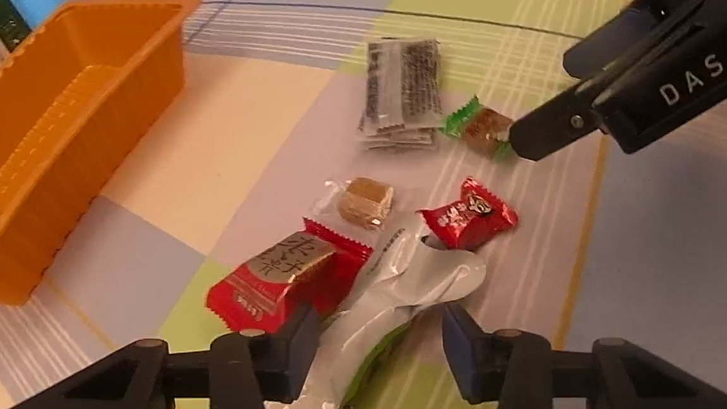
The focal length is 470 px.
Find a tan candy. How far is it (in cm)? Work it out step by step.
Pixel: (363, 203)
Opposite edges: (354, 225), (371, 179)
Size in the image = sqrt((371 - 354)^2 + (225 - 179)^2) = 49 px
Actual size: about 2.3 cm
Distance from the camera = focal length * actual size / size in the image = 470 * 2.3 / 49 = 22.1 cm
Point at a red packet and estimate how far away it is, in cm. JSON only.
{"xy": [284, 282], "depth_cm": 17.0}
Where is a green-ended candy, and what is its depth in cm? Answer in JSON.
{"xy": [480, 127], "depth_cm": 22.3}
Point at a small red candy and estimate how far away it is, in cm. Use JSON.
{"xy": [467, 219], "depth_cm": 18.9}
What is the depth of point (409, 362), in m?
0.175
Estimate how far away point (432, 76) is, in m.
0.250
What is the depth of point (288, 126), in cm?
27.8
